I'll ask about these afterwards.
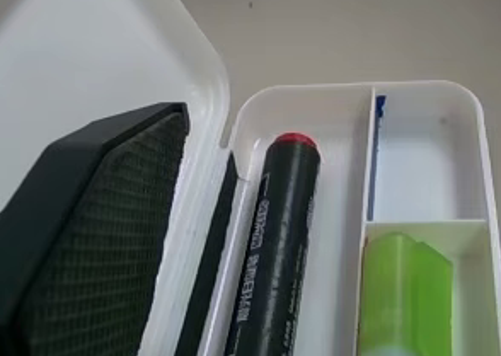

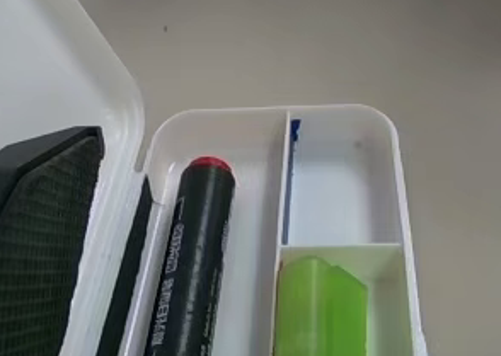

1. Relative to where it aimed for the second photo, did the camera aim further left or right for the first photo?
Left
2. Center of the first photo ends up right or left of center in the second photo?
Left
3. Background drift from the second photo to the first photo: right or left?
Right
